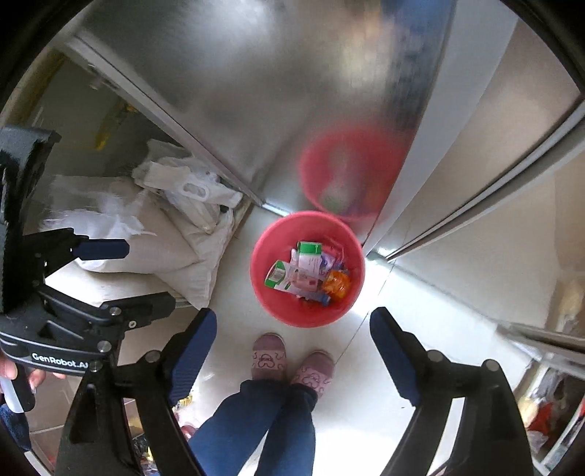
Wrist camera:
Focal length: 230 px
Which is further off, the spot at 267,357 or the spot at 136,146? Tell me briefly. The spot at 267,357 is further away.
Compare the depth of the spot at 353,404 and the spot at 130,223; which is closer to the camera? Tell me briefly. I'd say the spot at 130,223.
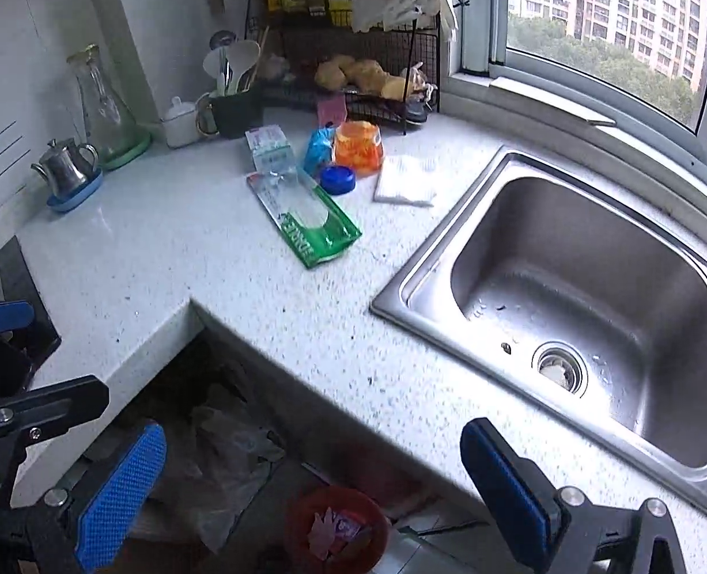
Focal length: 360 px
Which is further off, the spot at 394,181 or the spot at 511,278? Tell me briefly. The spot at 511,278 is further away.
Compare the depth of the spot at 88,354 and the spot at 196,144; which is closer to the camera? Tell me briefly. I'd say the spot at 88,354.
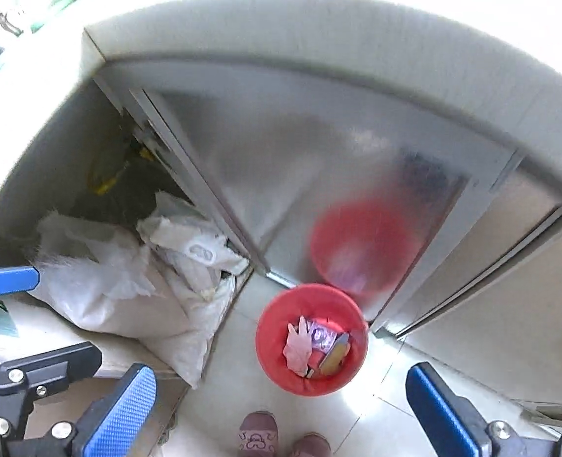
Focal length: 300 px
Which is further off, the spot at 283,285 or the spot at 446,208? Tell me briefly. The spot at 283,285 is further away.
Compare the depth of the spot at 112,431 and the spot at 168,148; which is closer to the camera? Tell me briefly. I'd say the spot at 112,431.
